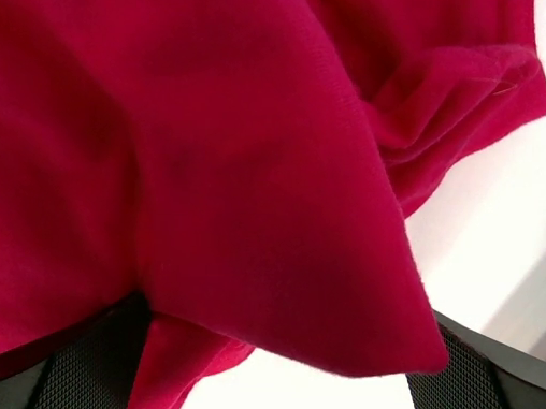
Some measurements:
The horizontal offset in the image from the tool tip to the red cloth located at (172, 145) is 2.5 centimetres left.
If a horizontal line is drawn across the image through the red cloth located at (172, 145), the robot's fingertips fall below it.
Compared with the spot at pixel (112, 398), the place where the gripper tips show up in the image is higher.
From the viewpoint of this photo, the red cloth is 11.2 centimetres away.
